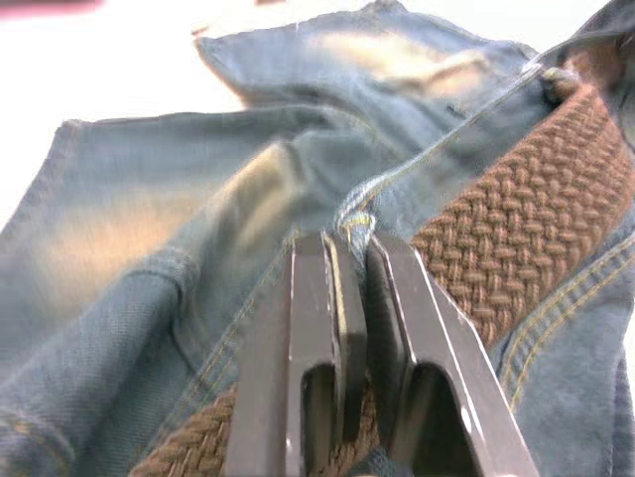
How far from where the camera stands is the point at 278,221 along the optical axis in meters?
0.216

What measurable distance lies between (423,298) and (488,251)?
3.7cm

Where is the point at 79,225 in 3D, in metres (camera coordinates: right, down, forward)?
(-0.129, -0.007, 0.214)

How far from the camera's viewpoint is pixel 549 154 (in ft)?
0.356

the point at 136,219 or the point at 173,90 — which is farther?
the point at 173,90

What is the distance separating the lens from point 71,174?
24.0cm

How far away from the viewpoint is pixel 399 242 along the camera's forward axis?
0.080 metres

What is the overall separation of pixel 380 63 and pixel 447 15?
0.553 feet

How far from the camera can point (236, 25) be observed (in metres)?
0.390

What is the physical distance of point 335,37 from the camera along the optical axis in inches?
15.06

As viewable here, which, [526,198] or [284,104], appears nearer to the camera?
[526,198]

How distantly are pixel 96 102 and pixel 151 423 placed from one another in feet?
0.860

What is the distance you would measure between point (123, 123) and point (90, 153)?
0.116 ft

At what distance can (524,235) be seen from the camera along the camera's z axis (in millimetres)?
97

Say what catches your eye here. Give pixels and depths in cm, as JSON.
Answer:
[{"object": "belt", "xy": [526, 224], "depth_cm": 9.9}]

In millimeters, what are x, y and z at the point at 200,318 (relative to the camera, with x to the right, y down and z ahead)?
(-50, 36, 172)

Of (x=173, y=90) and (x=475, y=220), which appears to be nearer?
(x=475, y=220)

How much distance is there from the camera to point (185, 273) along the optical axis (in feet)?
0.569
